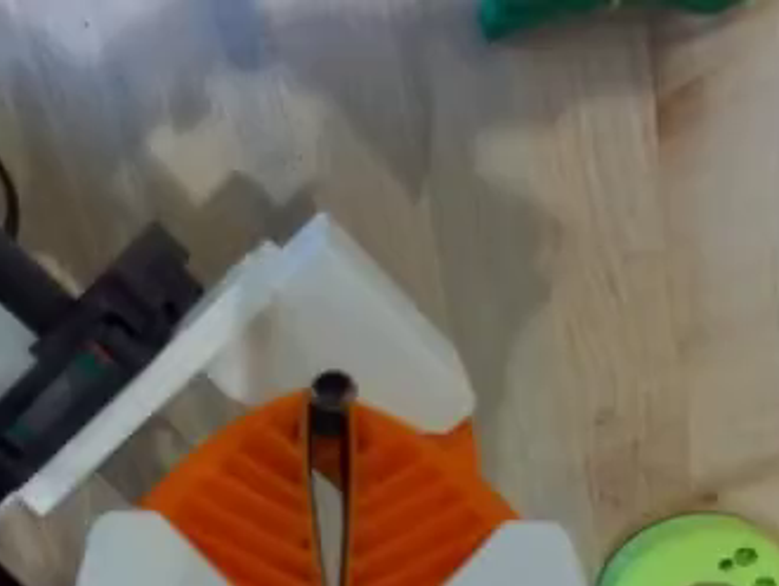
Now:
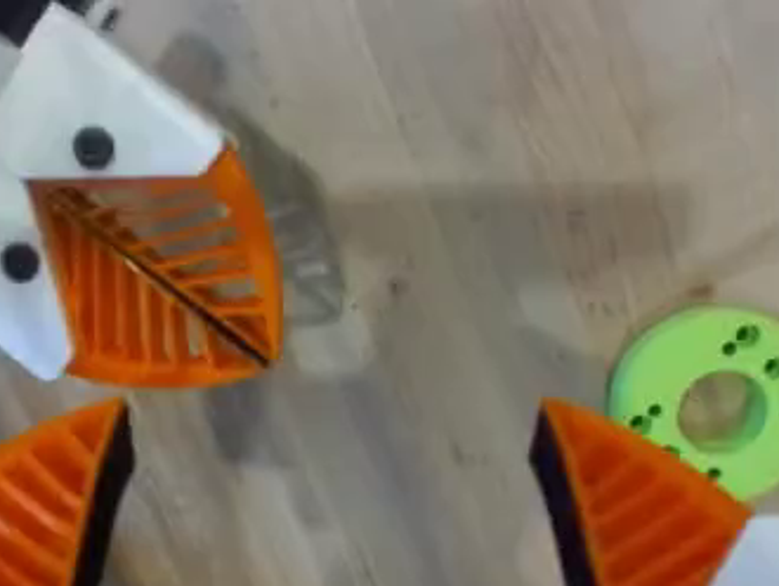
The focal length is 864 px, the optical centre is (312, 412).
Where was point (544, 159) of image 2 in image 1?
[585, 357]
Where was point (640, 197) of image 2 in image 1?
[670, 406]
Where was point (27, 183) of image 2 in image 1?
hidden
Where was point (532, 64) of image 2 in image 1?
[592, 266]
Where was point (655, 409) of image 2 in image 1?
out of view
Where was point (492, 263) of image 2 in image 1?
[515, 444]
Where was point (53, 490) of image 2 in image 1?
on the gripper
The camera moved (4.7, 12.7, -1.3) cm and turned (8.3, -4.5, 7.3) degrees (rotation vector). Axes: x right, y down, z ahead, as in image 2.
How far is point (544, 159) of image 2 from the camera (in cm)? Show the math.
Match in image 1: (585, 357)
Lens distortion: small
Corrected for the turn = (585, 357) rotated by (-8.3, 4.5, -7.3) degrees = (660, 443)
Disparity in y = 443 - 159 = 284 px
Pixels from centre = 443 - 412 = 31 px
Depth = (focal length * move down - pixels from centre * move ahead) / disparity = (864 * 12.7 - 31 * (-1.3)) / 284 = (10972.8 - (-40.3)) / 284 = 11013.1 / 284 = 38.8 cm
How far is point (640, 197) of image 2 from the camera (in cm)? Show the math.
Match in image 1: (670, 406)
Lens distortion: small
Corrected for the turn = (670, 406) rotated by (-8.3, 4.5, -7.3) degrees = (759, 482)
Disparity in y = 482 - 197 = 285 px
Pixels from centre = 482 - 412 = 70 px
Depth = (focal length * move down - pixels from centre * move ahead) / disparity = (864 * 12.7 - 70 * (-1.3)) / 285 = (10972.8 - (-91)) / 285 = 11063.8 / 285 = 38.8 cm
